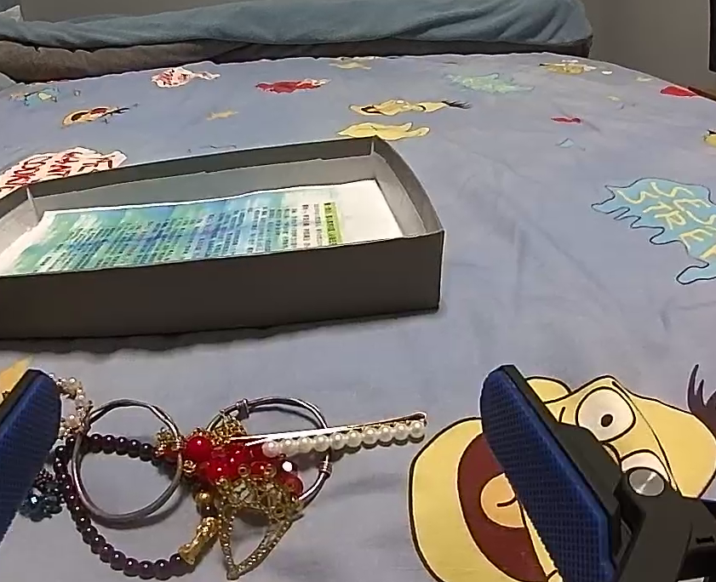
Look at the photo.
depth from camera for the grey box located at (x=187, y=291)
Depth: 217 mm.

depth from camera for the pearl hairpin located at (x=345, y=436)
Depth: 179 mm.

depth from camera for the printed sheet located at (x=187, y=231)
Depth: 335 mm.

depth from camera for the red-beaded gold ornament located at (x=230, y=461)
Depth: 163 mm.

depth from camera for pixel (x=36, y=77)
Depth: 1088 mm.

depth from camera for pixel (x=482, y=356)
Depth: 209 mm.

